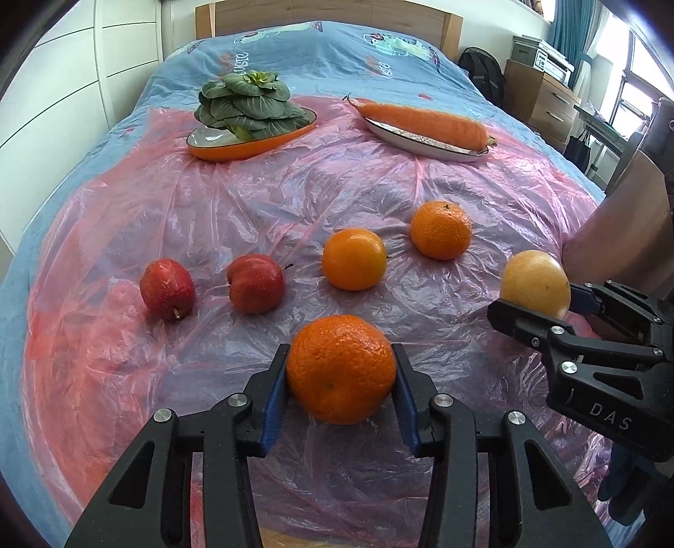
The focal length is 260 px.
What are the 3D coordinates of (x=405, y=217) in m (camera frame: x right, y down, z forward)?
(0.051, -0.051, 0.187)

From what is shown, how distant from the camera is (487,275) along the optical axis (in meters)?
0.160

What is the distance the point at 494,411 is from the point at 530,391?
0.104ft

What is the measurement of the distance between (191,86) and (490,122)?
939mm

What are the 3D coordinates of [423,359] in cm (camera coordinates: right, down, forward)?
(4.5, 3.9, 12.8)

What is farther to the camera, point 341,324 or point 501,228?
point 501,228

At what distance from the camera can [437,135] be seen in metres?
0.282

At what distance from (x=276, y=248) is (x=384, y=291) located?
73mm

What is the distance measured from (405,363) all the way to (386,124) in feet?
1.001

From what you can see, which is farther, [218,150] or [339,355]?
[218,150]

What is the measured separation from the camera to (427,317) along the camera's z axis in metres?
0.143

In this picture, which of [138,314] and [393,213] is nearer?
[138,314]

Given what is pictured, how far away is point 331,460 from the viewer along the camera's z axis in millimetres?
98

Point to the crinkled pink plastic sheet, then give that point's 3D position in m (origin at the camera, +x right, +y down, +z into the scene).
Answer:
(261,202), at (-0.058, -0.063, 0.185)

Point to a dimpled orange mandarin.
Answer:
(341, 369)

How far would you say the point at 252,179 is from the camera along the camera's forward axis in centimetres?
20.2

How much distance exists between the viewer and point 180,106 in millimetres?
441

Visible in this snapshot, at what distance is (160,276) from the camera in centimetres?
12.0

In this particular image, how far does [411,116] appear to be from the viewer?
0.274 meters
